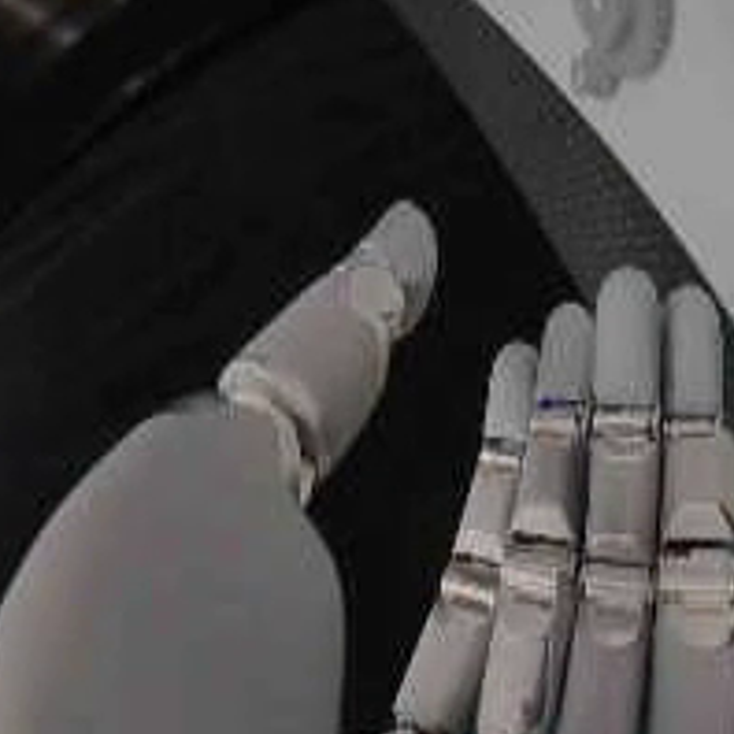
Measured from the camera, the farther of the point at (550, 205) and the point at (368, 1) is the point at (368, 1).
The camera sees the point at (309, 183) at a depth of 4 feet.
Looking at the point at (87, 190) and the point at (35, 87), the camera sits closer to the point at (35, 87).
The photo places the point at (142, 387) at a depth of 4 feet.
